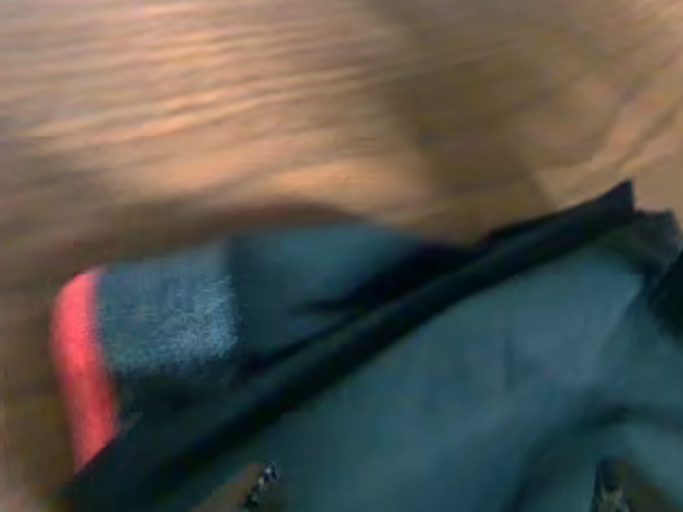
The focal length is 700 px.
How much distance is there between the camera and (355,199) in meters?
0.271

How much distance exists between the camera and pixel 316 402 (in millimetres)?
183

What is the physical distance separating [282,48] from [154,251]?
103mm

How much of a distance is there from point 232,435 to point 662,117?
0.314 m

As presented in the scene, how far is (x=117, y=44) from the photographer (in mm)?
255

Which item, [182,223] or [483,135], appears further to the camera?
[483,135]

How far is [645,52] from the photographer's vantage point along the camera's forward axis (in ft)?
1.299

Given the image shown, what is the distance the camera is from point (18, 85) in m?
0.235

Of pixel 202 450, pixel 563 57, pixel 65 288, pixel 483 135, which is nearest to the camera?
pixel 202 450

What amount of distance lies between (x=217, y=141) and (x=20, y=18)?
7.4 centimetres

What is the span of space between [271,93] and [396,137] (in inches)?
2.13

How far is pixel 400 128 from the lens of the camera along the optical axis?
29.5cm

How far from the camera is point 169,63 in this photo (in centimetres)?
26.0

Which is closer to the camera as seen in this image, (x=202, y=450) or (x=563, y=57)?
(x=202, y=450)

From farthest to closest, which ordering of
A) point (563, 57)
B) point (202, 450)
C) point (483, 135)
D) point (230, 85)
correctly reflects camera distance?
point (563, 57)
point (483, 135)
point (230, 85)
point (202, 450)

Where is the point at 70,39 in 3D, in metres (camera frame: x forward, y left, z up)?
(0.248, 0.091, 0.073)

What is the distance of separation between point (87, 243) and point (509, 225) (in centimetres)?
16.7

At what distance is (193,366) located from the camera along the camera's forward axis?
0.601 feet

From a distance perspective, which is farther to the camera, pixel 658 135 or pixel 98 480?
pixel 658 135

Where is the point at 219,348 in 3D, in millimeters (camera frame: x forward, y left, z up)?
(185, 31, -24)

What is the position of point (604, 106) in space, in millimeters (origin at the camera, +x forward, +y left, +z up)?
(359, -140, 79)

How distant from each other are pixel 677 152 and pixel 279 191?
0.240 metres

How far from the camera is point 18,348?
0.676 ft
